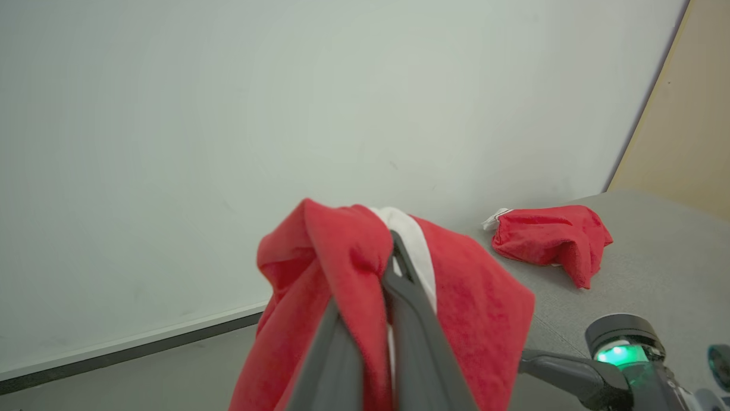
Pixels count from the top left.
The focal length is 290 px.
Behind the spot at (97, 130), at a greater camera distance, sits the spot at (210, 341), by 256 millimetres.
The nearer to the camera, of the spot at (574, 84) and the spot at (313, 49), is the spot at (313, 49).
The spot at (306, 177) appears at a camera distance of 702 millimetres.
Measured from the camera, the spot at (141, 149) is 527 millimetres away.
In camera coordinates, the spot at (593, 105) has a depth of 1168 millimetres.
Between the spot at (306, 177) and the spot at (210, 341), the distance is 501 millimetres.
